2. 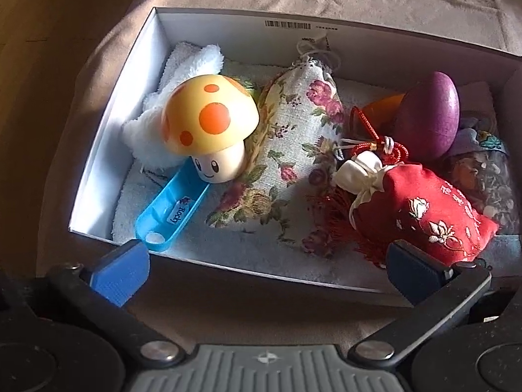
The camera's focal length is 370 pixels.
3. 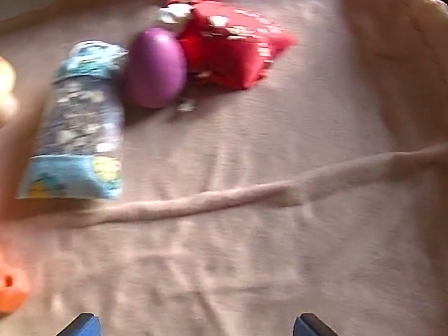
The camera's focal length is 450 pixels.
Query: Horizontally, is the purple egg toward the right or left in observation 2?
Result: Right.
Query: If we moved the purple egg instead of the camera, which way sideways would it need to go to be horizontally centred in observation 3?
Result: Right.
